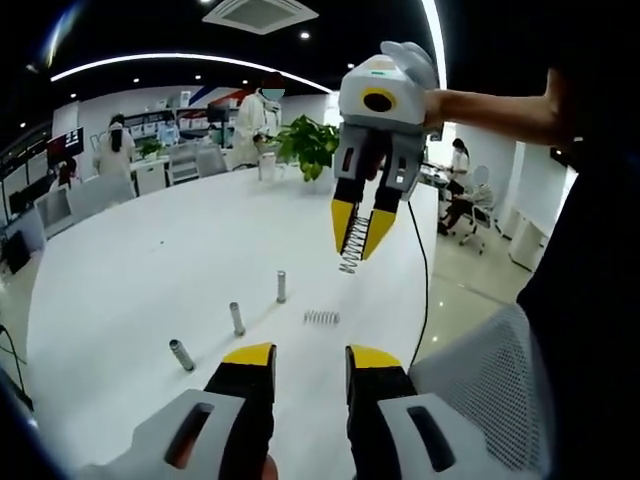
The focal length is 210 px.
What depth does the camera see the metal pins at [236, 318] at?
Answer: About 9.8 inches from the camera.
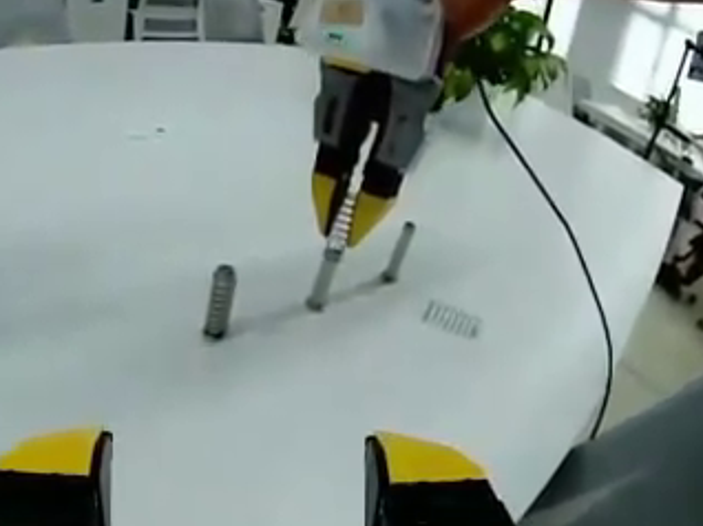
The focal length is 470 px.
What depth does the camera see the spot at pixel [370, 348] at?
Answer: About 14.0 inches from the camera.
